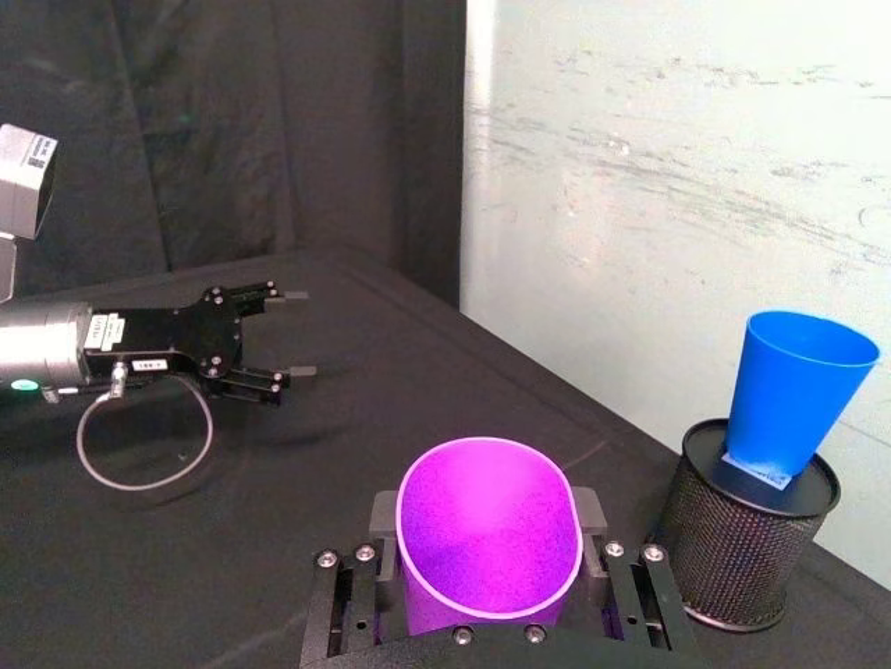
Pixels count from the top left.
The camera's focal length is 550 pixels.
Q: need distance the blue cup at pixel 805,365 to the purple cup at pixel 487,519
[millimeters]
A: approx. 200 millimeters
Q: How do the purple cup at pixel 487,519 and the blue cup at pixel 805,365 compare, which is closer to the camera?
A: the purple cup
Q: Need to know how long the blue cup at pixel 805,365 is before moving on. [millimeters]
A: approx. 93 millimeters
